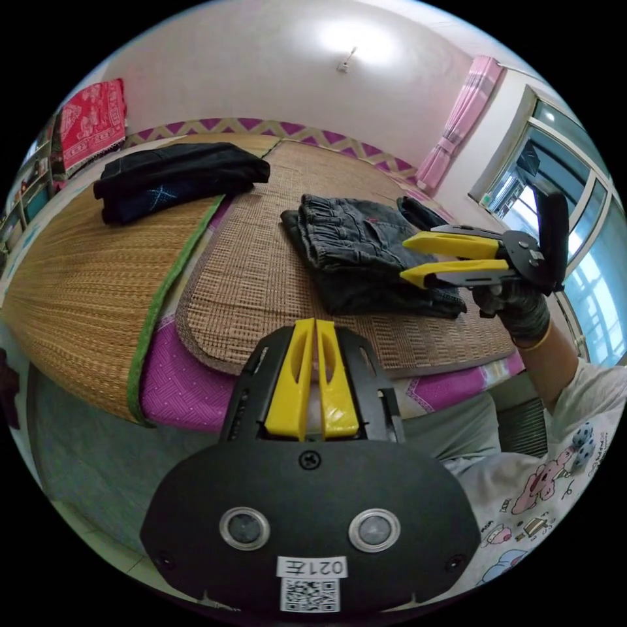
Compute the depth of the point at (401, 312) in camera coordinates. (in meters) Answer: 0.309
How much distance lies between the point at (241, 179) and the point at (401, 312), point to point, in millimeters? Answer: 457
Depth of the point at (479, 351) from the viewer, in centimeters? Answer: 33.9
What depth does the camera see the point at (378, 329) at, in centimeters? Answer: 27.4
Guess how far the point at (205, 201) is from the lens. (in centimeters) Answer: 31.3
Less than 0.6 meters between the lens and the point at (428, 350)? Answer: Yes.
